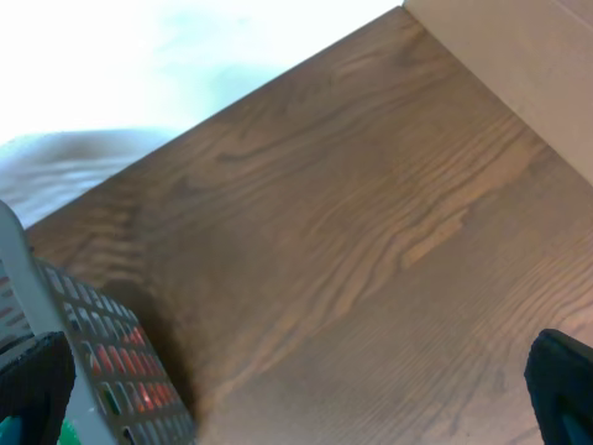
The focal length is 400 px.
1. From the camera, how far is pixel x=231, y=237?
around 55.3 cm
2. What's the distance to pixel x=251, y=235 from the camera position?
around 55.1 cm
3. Pixel x=246, y=124 or pixel x=10, y=144, farther from camera?
pixel x=246, y=124
4. Who's farther from the camera here, pixel x=266, y=236 or pixel x=146, y=38?
pixel x=266, y=236
